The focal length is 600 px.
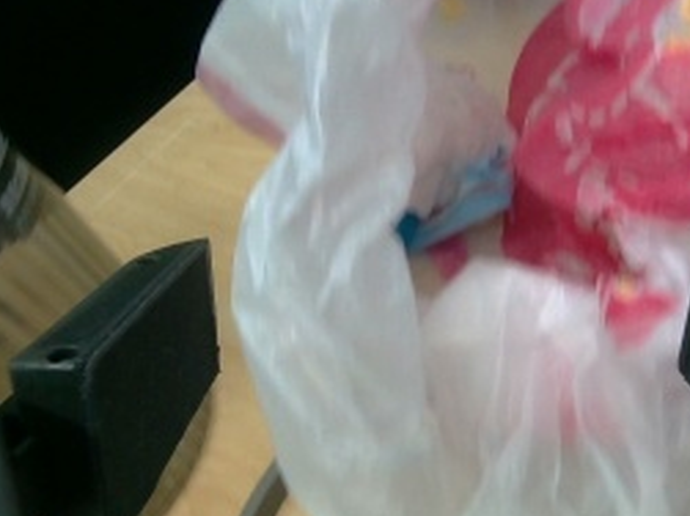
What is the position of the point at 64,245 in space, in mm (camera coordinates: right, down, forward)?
(-127, -6, 282)

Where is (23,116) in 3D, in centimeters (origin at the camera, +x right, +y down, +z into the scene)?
(-59.2, -26.3, 114.2)

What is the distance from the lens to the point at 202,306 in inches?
3.70

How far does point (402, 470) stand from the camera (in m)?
0.169

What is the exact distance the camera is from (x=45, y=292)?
26.8 centimetres

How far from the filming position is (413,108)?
0.557 ft

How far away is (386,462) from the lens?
6.61 inches

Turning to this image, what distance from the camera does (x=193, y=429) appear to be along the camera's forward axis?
1.211ft

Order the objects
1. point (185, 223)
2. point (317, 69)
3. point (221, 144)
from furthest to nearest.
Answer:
point (221, 144), point (185, 223), point (317, 69)

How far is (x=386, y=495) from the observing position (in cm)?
17.0

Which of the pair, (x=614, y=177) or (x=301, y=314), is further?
(x=614, y=177)

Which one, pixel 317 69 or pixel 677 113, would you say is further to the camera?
pixel 677 113

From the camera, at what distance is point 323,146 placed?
165mm

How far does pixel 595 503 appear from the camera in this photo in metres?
0.169

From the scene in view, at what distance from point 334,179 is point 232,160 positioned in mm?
432

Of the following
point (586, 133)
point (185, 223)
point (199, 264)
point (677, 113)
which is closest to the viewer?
point (199, 264)

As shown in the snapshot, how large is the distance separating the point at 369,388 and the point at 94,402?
0.352ft

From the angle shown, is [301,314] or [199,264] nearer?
[199,264]

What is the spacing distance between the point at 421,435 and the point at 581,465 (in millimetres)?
50

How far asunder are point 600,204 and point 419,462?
111mm

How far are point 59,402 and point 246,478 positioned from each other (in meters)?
0.284

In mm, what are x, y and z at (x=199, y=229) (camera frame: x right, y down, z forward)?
(-123, -25, 520)

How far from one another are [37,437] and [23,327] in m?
0.217
